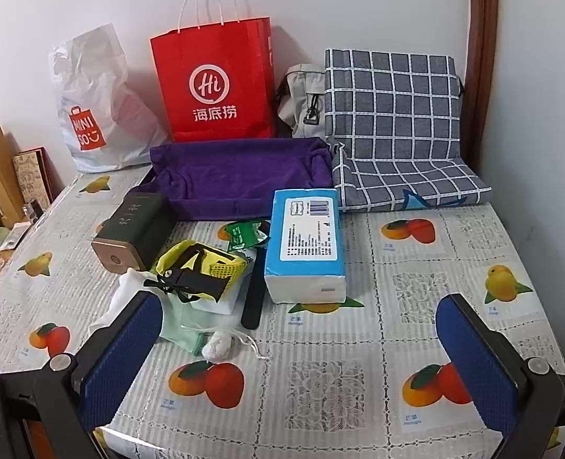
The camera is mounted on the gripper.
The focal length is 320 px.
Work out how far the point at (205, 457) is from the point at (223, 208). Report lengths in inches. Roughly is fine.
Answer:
It comes to 14 inches.
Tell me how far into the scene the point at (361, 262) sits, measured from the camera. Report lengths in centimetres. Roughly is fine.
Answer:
About 42 centimetres from the camera.
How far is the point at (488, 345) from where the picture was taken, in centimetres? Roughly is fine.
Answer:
Estimated at 7 centimetres.
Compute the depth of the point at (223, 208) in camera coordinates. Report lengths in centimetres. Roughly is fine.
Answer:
Approximately 49 centimetres.
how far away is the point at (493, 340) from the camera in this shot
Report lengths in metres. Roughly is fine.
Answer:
The point at (493, 340) sits about 0.07 metres away.
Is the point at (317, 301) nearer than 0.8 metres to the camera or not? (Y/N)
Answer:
Y
